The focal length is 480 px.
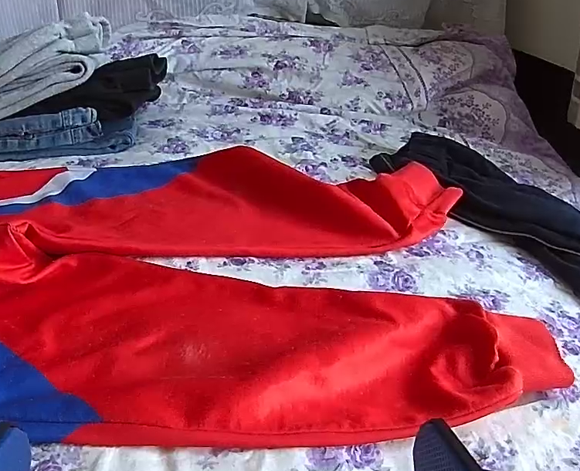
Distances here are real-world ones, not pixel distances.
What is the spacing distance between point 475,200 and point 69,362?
1.341 ft

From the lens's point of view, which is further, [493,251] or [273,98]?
[273,98]

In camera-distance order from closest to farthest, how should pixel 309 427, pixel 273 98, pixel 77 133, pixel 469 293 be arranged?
pixel 309 427
pixel 469 293
pixel 77 133
pixel 273 98

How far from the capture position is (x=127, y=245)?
0.344 metres

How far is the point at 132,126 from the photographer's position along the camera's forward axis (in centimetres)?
56.9

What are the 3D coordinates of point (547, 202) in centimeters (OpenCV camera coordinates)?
(28.0, -4.2, 46.1)

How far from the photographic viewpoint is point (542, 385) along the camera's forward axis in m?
0.261

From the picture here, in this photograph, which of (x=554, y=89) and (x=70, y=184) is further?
(x=554, y=89)

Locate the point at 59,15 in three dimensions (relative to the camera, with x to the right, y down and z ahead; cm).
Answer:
(-40.0, -41.7, 73.2)

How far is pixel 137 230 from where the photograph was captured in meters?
0.374

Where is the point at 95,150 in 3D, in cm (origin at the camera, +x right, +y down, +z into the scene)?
(-23.2, -10.8, 53.8)

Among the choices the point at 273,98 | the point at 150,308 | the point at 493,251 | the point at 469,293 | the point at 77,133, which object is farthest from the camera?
the point at 273,98

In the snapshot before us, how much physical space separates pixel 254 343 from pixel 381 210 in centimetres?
20.5

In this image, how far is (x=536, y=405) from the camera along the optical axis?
0.864 ft

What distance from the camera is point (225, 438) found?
0.700 feet

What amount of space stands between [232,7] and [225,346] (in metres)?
0.682

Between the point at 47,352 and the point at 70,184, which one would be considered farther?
the point at 70,184

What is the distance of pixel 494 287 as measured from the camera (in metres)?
0.377

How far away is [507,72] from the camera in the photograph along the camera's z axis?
80.8cm

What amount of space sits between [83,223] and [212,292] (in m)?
0.143

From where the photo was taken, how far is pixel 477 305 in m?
0.321

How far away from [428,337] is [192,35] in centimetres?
63.9

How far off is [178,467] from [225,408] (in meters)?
0.038
